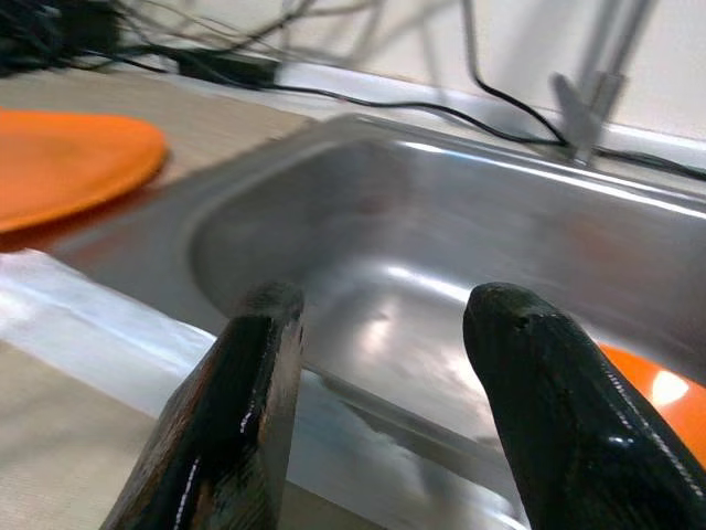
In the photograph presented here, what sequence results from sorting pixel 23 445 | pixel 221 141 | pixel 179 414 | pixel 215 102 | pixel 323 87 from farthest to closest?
pixel 323 87 > pixel 215 102 > pixel 221 141 > pixel 23 445 > pixel 179 414

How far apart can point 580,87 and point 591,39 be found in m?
0.051

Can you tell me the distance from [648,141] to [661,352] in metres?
0.237

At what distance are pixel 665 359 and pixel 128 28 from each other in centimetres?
87.4

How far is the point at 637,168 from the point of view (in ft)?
1.632

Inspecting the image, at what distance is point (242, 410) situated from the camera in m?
0.059

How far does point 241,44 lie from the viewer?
60.8 cm

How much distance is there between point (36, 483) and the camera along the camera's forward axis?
0.402 feet

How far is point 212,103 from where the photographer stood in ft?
1.681

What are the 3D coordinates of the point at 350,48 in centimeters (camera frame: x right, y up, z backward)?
(-0.3, 28.1, -59.0)

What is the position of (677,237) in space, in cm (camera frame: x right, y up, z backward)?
(32.1, 1.8, -42.9)

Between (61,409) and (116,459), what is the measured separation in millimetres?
31

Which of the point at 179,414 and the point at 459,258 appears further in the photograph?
the point at 459,258

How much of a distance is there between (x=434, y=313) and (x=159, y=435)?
473 millimetres

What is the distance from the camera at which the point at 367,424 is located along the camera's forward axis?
127mm

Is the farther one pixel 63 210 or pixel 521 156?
pixel 521 156

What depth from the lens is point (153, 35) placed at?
2.248ft

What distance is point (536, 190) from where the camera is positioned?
1.526 ft

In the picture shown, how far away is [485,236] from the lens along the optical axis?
0.505 meters

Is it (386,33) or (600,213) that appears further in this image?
(386,33)

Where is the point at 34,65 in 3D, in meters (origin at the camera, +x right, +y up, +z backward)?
(-0.395, 0.237, -0.543)

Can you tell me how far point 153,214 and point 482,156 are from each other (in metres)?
0.346

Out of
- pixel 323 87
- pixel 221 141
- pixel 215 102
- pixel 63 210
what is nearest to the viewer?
pixel 63 210
